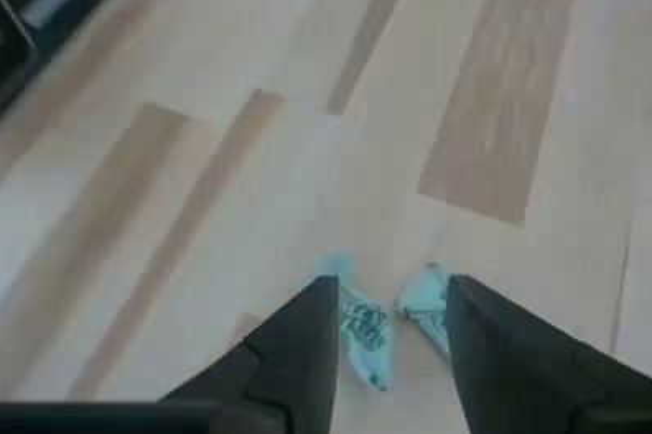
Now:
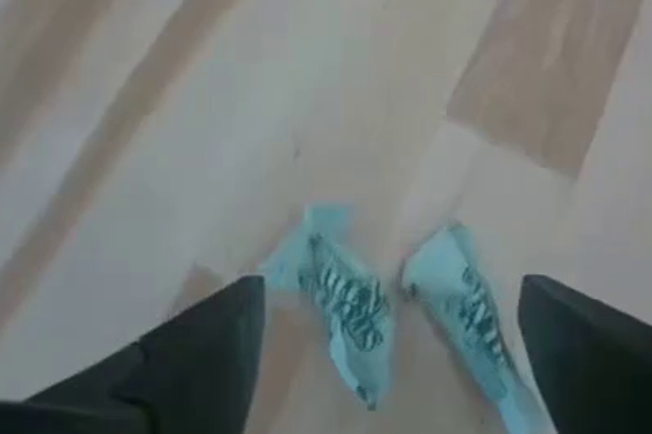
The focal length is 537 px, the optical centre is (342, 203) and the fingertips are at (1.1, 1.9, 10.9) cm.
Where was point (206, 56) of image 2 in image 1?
[243, 172]
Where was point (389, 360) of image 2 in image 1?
[391, 356]
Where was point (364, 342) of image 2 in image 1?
[372, 345]
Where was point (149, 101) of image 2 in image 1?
[206, 205]
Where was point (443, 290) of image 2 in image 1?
[427, 308]
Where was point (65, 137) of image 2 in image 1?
[150, 234]
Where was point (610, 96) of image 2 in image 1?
[537, 165]
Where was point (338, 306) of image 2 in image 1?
[351, 323]
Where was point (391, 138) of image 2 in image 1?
[379, 210]
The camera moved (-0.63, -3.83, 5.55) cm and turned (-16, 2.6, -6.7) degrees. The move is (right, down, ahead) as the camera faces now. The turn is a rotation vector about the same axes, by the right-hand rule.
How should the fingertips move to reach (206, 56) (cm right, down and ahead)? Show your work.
Match in image 1: (243, 172)
Lens distortion: small
Without the rotation = (243, 172) rotated by (16, -2.6, 6.7) degrees = (224, 0)
Parallax in y = 0 - 56 = -56 px
Pixels from centre = 0 - 203 = -203 px
Depth = (focal length · move down - pixels from centre · move ahead) / parallax = (537 · (-3.83) - (-203) · 5.55) / (-56) = (-2056.71 - (-1126.65)) / (-56) = -930.06 / (-56) = 16.6 cm
Right of the camera = (x - centre x) · depth / focal length = (206 - 342) · 16.6 / 537 = -4.2 cm
Down from the camera = (y - centre y) · depth / focal length = (56 - 203) · 16.6 / 537 = -4.5 cm
From the fingertips = (right, down, depth) - fingertips = (-4.2, -4.5, 16.6) - (1.1, 1.9, 10.9) = (-5.3, -6.4, 5.7) cm
Would closing now pinch that exact spot? no
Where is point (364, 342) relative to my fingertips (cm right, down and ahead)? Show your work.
Match in image 1: (372, 345)
Lens distortion: small
Without the rotation = (372, 345) rotated by (16, -2.6, 6.7) degrees = (339, 193)
Parallax in y = 193 - 342 = -149 px
Pixels from centre = 193 - 203 = -10 px
Depth = (focal length · move down - pixels from centre · move ahead) / parallax = (537 · (-3.83) - (-10) · 5.55) / (-149) = (-2056.71 - (-55.5)) / (-149) = -2001.21 / (-149) = 13.4 cm
Right of the camera = (x - centre x) · depth / focal length = (364 - 342) · 13.4 / 537 = 0.5 cm
Down from the camera = (y - centre y) · depth / focal length = (342 - 203) · 13.4 / 537 = 3.5 cm
From the fingertips = (right, down, depth) - fingertips = (0.5, 3.5, 13.4) - (1.1, 1.9, 10.9) = (-0.6, 1.6, 2.5) cm
Would closing now pinch that exact spot? no
